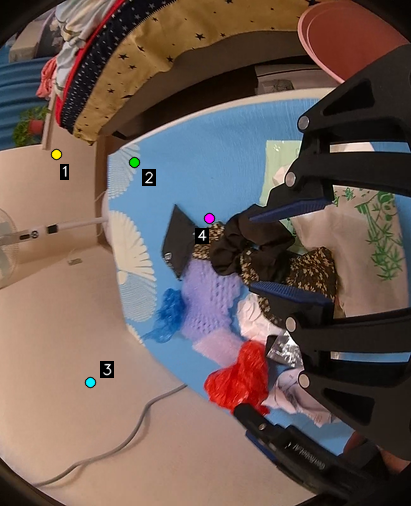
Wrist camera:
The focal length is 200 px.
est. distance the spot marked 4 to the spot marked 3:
16.7 inches.
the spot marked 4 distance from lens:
8.7 inches.
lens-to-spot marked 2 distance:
11.5 inches.
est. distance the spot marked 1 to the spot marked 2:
47.0 inches.
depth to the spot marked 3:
11.8 inches.
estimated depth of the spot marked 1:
34.9 inches.
